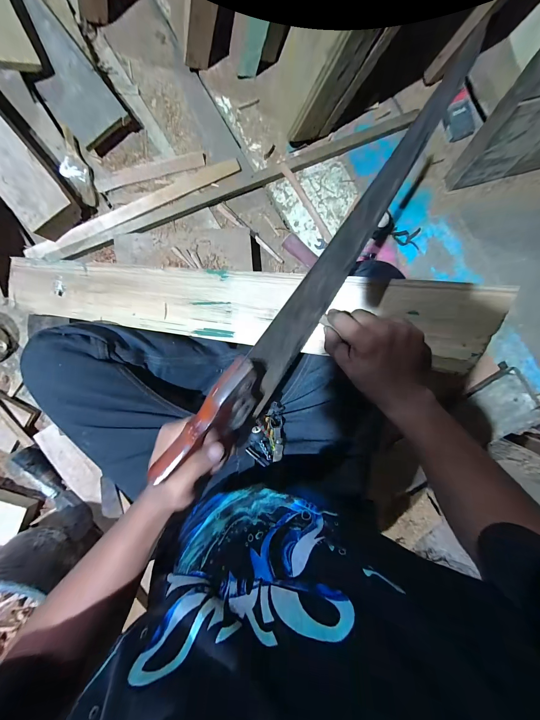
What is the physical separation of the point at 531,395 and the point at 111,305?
859 mm

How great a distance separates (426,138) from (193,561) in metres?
0.530

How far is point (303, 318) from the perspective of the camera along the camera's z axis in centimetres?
29.7

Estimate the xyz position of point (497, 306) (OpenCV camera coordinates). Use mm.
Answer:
(248, -58, 286)

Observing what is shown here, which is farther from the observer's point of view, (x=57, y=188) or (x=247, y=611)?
(x=57, y=188)

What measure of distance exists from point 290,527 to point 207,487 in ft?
0.602

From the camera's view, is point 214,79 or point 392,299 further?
point 214,79

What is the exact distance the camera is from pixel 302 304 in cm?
27.9

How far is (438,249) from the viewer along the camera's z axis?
0.615 m

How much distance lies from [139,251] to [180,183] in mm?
191

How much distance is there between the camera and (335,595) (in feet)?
0.623

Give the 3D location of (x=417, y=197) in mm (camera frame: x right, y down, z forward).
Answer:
(342, -375, 606)

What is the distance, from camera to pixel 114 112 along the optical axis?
0.524 m

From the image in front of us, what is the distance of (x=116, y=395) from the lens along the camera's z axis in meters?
0.405

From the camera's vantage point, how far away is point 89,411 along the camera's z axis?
1.287ft

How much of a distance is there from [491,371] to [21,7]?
3.845 feet

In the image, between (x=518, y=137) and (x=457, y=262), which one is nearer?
(x=518, y=137)

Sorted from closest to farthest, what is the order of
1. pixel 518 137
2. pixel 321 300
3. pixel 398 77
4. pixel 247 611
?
pixel 247 611 → pixel 321 300 → pixel 518 137 → pixel 398 77

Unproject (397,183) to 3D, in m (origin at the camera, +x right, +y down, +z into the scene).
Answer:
(0.144, -0.199, 0.296)

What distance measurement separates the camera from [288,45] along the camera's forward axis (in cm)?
45.1

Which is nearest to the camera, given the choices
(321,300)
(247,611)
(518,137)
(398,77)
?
(247,611)

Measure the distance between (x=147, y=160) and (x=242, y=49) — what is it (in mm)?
291

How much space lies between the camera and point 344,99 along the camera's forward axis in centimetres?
49.8
